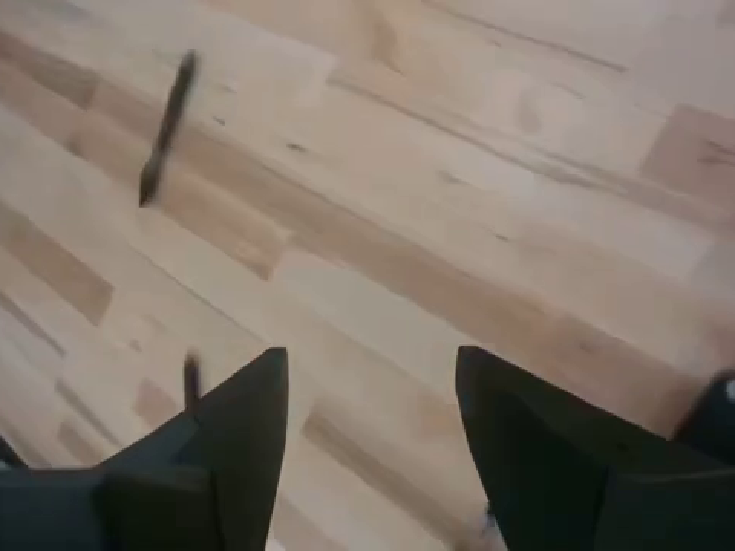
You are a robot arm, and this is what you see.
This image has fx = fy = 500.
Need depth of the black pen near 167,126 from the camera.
0.435 metres
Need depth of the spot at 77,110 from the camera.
0.480 metres
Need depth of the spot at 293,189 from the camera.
0.385 metres
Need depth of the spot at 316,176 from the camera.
0.378 metres
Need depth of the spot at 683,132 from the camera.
0.292 metres
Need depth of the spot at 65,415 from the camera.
0.484 metres
